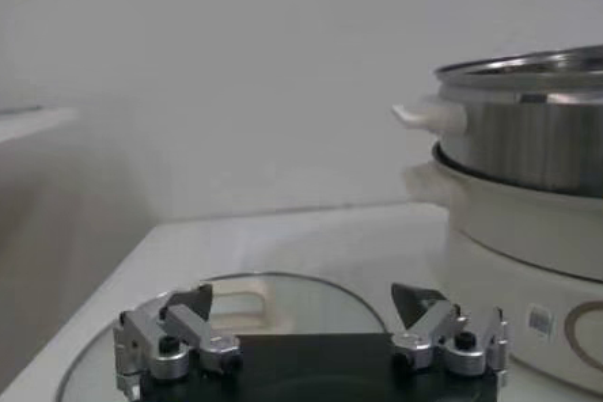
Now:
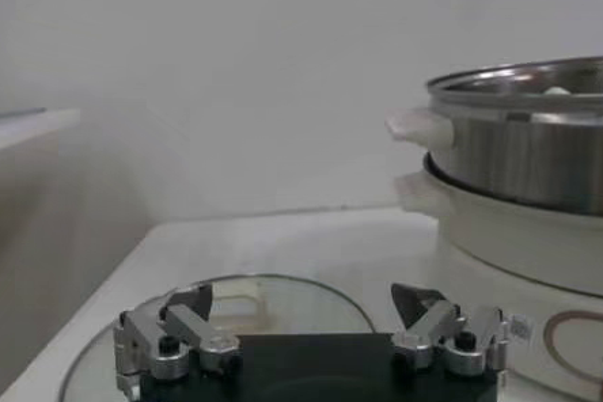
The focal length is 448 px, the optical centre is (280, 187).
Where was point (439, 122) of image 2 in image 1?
[451, 108]
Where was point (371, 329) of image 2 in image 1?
[381, 327]
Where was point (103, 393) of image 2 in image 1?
[103, 393]
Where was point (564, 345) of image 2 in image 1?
[587, 338]
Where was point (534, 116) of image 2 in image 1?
[550, 96]
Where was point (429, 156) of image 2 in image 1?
[439, 146]
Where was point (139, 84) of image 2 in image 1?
[137, 80]
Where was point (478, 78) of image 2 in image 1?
[489, 67]
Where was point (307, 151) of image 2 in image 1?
[310, 146]
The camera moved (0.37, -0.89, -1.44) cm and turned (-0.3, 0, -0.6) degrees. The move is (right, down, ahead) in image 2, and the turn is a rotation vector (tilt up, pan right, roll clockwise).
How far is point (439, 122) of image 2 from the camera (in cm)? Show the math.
Match in image 1: (451, 108)
Lens distortion: small
Corrected for the turn = (451, 108) rotated by (0.3, 0, 0.6) degrees = (452, 107)
Disparity in y = 107 - 122 = -15 px
Pixels from centre = 107 - 187 = -80 px
Depth = (focal length * move down - pixels from centre * move ahead) / disparity = (448 * (-0.89) - (-80) * (-1.44)) / (-15) = (-398.72 - 115.2) / (-15) = -513.92 / (-15) = 34.3 cm
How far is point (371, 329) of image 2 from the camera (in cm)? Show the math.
Match in image 1: (381, 327)
Lens distortion: small
Corrected for the turn = (381, 327) rotated by (0.3, 0, 0.6) degrees = (379, 325)
Disparity in x = 379 - 371 = 8 px, too small to triangulate
Depth: about 41.5 cm
